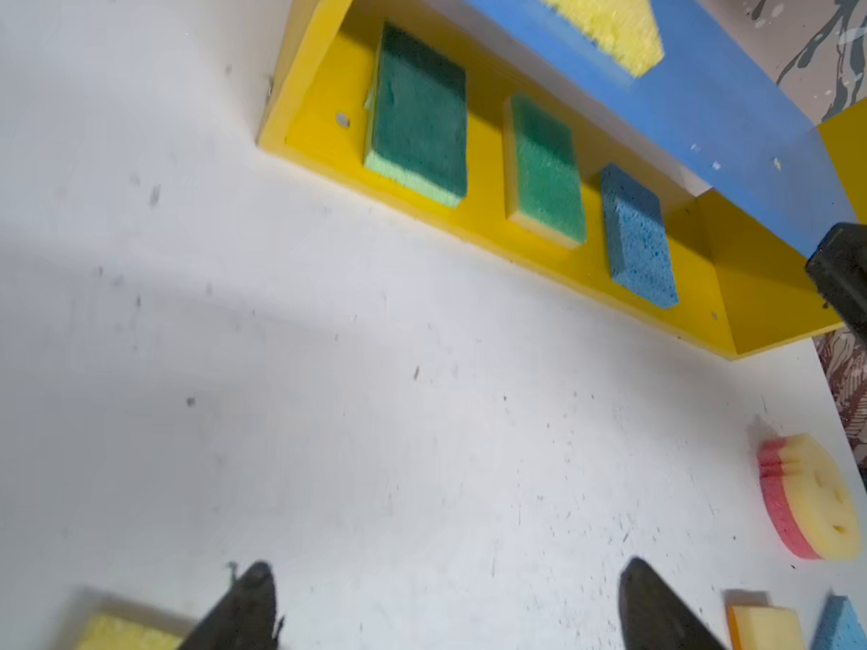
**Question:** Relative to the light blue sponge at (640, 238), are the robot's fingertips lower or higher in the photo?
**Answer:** lower

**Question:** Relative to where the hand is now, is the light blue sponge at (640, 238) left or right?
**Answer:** right

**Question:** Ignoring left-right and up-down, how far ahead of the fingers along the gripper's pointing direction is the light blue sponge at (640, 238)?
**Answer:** approx. 35.7 centimeters

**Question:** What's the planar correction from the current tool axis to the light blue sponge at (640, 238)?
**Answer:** 18.0 centimeters right and 5.7 centimeters down

